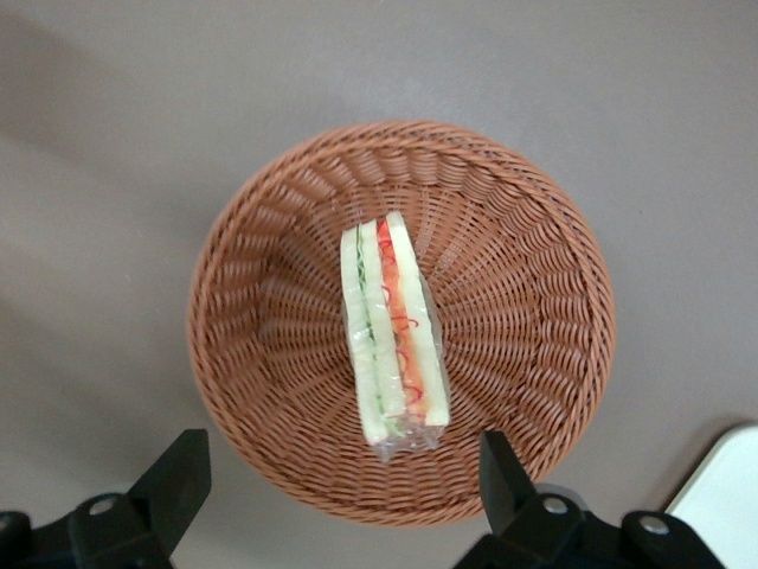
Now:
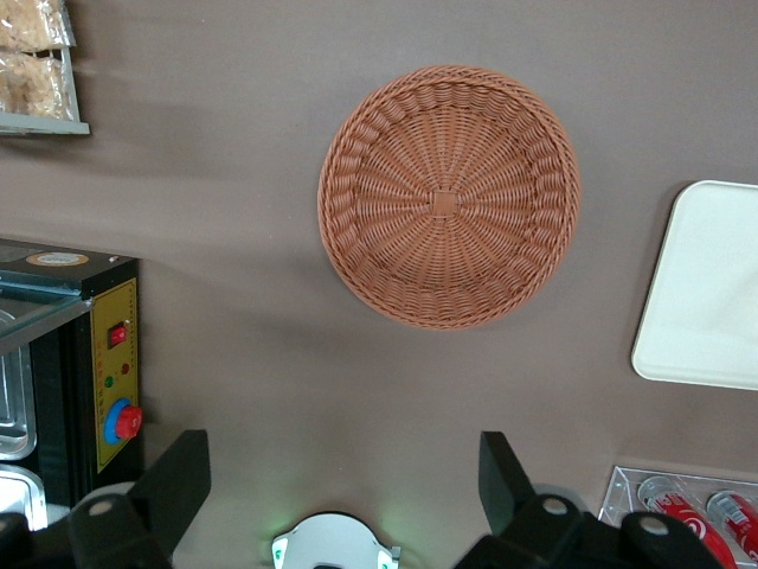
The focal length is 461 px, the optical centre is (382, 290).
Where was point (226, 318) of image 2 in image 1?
[19, 368]
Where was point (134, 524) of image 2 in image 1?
on the gripper
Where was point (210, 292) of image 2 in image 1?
[5, 322]
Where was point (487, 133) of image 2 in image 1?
[496, 252]
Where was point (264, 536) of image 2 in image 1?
out of view
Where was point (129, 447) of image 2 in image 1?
out of view
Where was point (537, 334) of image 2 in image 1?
[464, 546]
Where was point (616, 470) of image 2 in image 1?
out of view
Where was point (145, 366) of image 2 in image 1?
out of view
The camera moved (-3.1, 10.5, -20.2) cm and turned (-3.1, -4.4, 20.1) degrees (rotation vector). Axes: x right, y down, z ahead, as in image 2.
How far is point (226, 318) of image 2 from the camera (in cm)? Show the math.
Match in image 1: (19, 368)
Lens distortion: small
With the camera's turn undone = (19, 368) rotated by (3.1, 4.4, -20.1) degrees = (118, 446)
Parallax in y = 446 - 318 = 128 px
Pixels from centre = 446 - 290 = 156 px
Depth = (focal length * move down - pixels from centre * move ahead) / parallax = (461 * 10.5 - 156 * (-20.2)) / 128 = (4840.5 - (-3151.2)) / 128 = 7991.7 / 128 = 62.4 cm
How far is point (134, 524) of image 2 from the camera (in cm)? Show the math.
Match in image 1: it moves with the camera, so can't triangulate
Estimated depth: about 10.0 cm
